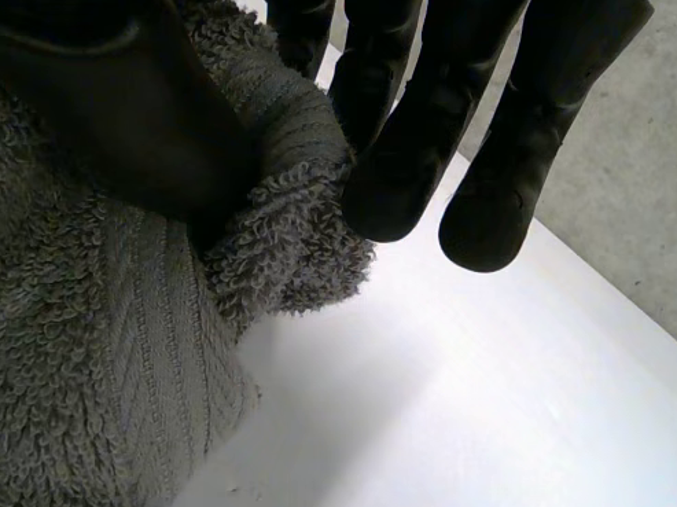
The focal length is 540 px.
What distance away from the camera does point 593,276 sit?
0.585 metres

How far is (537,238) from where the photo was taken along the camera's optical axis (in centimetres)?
58.3

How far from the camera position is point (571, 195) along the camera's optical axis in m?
0.614

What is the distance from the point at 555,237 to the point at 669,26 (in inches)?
8.93

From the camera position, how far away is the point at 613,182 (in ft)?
1.943

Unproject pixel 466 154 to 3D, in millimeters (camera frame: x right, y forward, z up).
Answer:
(151, 658, 117)

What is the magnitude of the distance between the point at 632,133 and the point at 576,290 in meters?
0.182

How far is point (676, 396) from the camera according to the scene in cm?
46.1

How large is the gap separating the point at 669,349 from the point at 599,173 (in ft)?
0.633

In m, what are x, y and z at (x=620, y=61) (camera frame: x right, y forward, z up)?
(0.285, 0.569, 0.195)

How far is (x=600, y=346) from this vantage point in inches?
17.85

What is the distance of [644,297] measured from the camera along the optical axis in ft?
1.960

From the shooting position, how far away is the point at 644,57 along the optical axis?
1.832 ft

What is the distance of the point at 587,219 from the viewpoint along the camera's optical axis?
0.611 m

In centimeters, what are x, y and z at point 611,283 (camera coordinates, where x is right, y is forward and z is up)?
(30.1, 61.1, -3.4)
